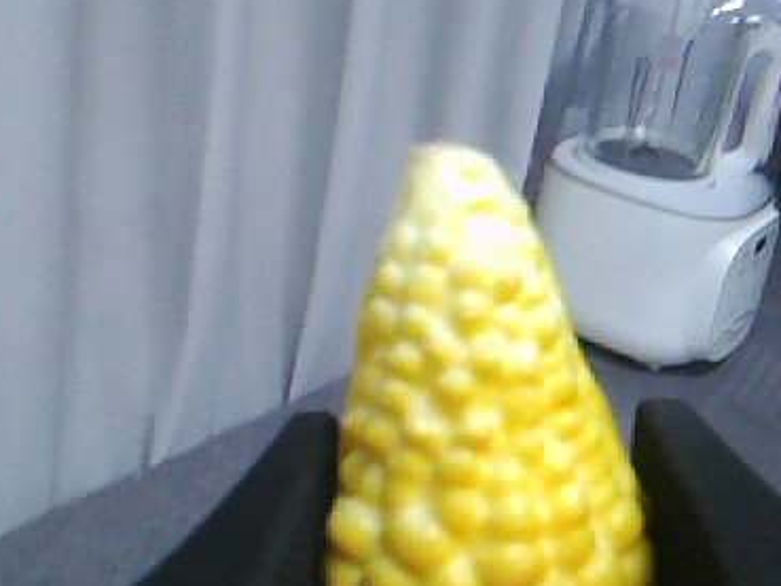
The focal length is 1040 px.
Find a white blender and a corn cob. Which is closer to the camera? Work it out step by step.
White blender: pixel (659, 216), depth ≈ 90.2 cm
Corn cob: pixel (489, 557), depth ≈ 9.0 cm
Depths: 9.0 < 90.2
Answer: corn cob
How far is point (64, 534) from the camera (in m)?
0.657
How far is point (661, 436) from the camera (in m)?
0.105
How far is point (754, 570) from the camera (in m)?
0.081
